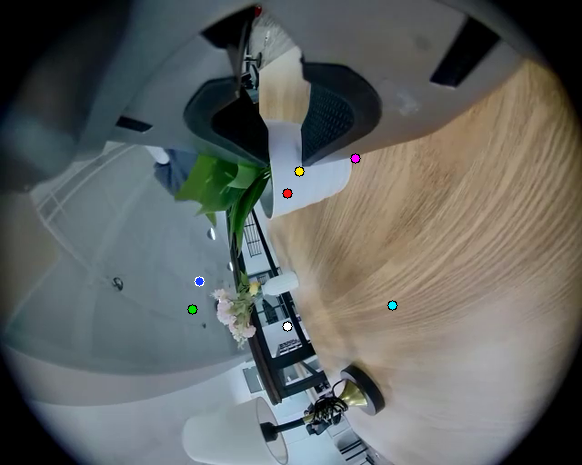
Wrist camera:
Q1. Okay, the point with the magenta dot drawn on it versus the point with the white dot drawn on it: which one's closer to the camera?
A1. the point with the magenta dot drawn on it

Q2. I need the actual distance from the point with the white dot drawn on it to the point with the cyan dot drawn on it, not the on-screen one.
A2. approx. 22.8 feet

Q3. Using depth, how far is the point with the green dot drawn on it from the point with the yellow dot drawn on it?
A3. approx. 15.7 feet

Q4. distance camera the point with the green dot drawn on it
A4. approx. 10.6 feet

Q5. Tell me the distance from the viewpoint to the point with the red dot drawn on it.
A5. approx. 0.4 feet

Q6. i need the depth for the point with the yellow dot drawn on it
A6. approx. 0.3 feet

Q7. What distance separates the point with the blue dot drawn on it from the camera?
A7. approx. 13.2 feet

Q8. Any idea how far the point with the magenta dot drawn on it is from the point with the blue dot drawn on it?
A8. approx. 17.2 feet

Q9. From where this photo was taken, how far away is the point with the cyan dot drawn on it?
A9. approx. 0.4 feet

